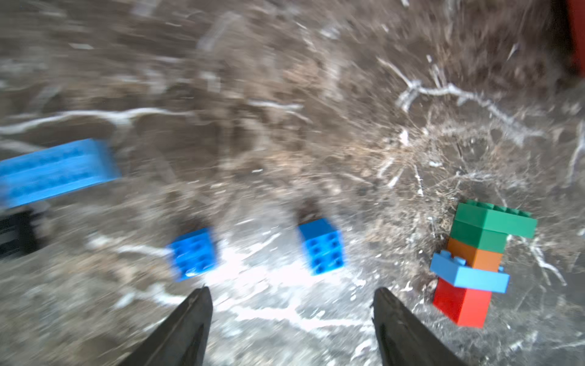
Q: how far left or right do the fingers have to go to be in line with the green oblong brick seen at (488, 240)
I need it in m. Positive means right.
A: 0.199
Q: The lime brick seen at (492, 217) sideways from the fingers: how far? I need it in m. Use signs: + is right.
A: 0.201
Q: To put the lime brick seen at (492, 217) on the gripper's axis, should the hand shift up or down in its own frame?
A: down
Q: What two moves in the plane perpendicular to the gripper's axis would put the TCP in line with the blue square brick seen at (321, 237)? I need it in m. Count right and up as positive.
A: (0.027, -0.027)
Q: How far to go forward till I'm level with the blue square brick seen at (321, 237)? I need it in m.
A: 0.071
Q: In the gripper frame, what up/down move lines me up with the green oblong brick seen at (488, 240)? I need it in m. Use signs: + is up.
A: -0.052
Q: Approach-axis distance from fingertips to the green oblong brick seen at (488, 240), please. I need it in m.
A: 0.096
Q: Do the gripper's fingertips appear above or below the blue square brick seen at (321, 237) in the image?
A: below
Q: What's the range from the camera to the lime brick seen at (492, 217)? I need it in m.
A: 0.202
